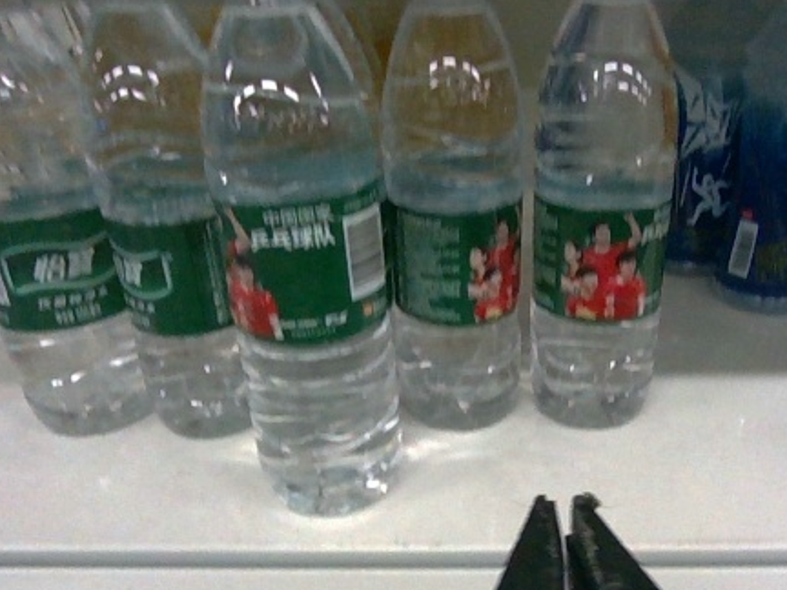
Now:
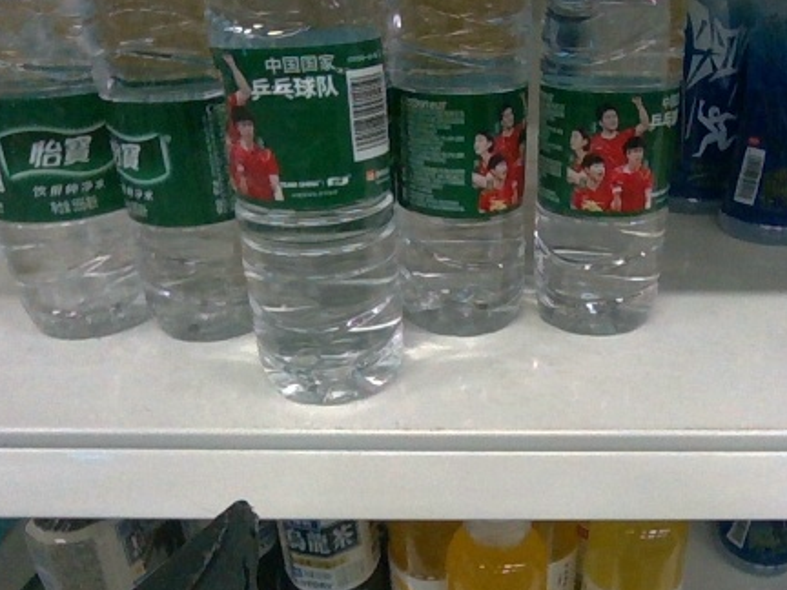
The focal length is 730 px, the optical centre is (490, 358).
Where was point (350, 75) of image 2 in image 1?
[347, 222]
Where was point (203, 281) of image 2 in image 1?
[205, 382]
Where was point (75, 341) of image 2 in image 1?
[80, 439]
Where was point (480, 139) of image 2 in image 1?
[474, 253]
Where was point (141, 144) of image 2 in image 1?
[143, 263]
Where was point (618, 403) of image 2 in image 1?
[611, 511]
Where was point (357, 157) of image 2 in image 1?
[355, 296]
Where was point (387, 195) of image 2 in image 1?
[384, 320]
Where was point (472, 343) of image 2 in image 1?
[470, 439]
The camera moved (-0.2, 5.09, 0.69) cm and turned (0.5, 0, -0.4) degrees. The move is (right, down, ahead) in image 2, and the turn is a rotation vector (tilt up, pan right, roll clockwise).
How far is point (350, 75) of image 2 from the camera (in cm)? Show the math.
In image 1: (347, 222)
Lens distortion: small
With the camera's turn undone = (347, 222) rotated by (-0.5, 0, 0.4) degrees = (348, 228)
Shift in y = 228 − 75 = 153 px
Pixels from centre = 228 − 358 = -130 px
Depth = (focal length × move down − pixels from centre × move ahead) ÷ shift = (730 × 5.09 − (-130) × 0.69) ÷ 153 = (3715.7 − (-89.7)) ÷ 153 = 3805.4 ÷ 153 = 24.9 cm
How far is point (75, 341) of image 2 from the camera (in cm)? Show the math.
In image 1: (80, 439)
Lens distortion: small
With the camera's turn undone = (80, 439) rotated by (-0.5, 0, 0.4) degrees = (79, 443)
Shift in y = 443 − 341 = 102 px
Pixels from centre = 443 − 358 = 85 px
Depth = (focal length × move down − pixels from centre × move ahead) ÷ shift = (730 × 5.09 − 85 × 0.69) ÷ 102 = (3715.7 − 58.65) ÷ 102 = 3657.05 ÷ 102 = 35.9 cm
